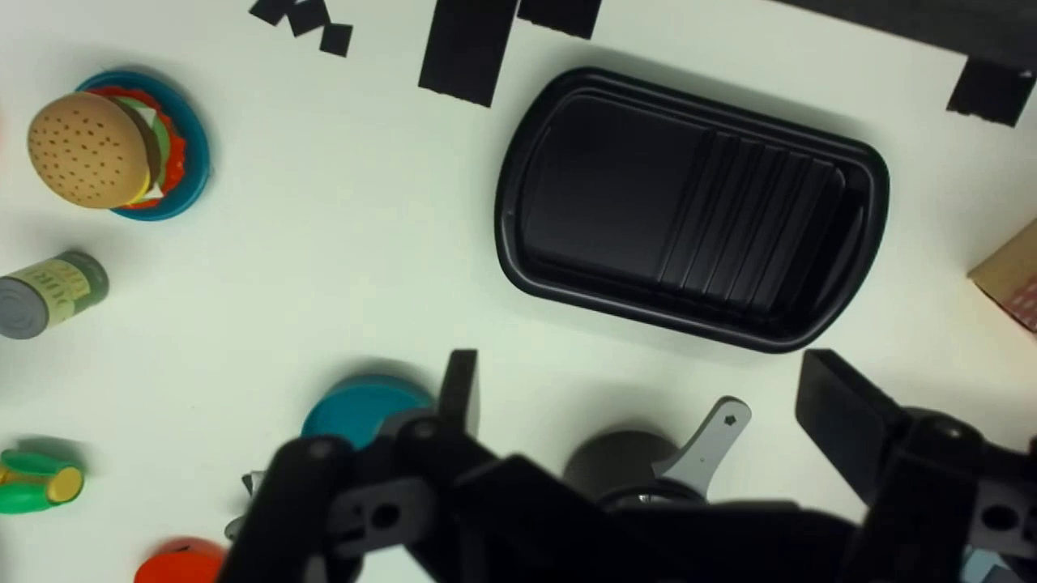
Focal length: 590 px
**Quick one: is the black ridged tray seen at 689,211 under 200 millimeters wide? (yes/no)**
Yes.

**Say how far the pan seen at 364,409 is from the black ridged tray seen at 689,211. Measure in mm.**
Approximately 286 millimeters.

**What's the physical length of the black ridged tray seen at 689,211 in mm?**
Approximately 256 millimeters.

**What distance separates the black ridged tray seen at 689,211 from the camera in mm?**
Approximately 415 millimeters.

